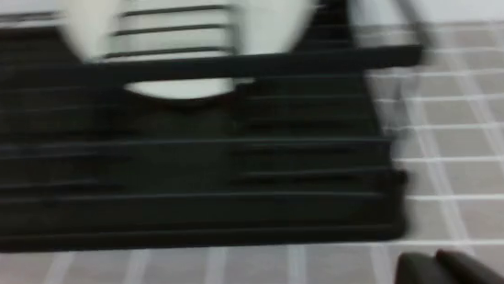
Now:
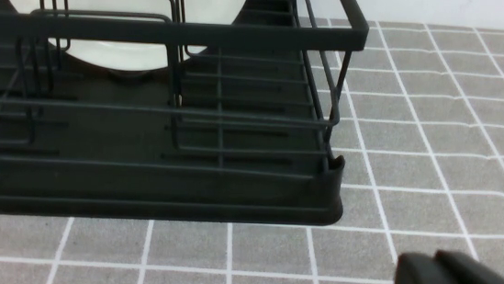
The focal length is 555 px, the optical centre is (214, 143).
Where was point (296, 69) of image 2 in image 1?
[357, 82]
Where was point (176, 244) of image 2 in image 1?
[242, 270]
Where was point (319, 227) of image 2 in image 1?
[387, 243]
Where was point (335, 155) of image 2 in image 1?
[398, 168]
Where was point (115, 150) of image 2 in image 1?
[176, 180]
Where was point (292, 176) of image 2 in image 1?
[355, 193]
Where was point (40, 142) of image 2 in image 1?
[106, 179]
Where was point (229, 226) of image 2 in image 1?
[296, 248]
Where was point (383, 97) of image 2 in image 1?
[449, 102]
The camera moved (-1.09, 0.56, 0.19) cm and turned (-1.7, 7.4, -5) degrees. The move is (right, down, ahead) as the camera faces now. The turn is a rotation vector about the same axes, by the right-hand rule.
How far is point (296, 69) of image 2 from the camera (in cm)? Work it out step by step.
Same point in image 1: (357, 82)
Lens distortion: small
With the camera's turn undone = (357, 82) rotated by (1.7, -7.4, 5) degrees = (288, 76)
Disparity in x = 288 − 296 = -8 px, too small to triangulate
Depth ≈ 51.3 cm
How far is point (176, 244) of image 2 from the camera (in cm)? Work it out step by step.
Same point in image 1: (242, 270)
Lens distortion: small
With the camera's turn undone = (242, 270) rotated by (1.7, -7.4, 5) degrees = (160, 252)
Disparity in x = 160 − 176 = -16 px
Pixels from centre = 160 − 214 = -54 px
Depth = (focal length × move right − pixels from centre × move ahead) ÷ disparity = (555 × (-1.09) − (-54) × 0.19) ÷ (-16) = (-604.95 − (-10.26)) ÷ (-16) = -594.69 ÷ (-16) = 37.2 cm
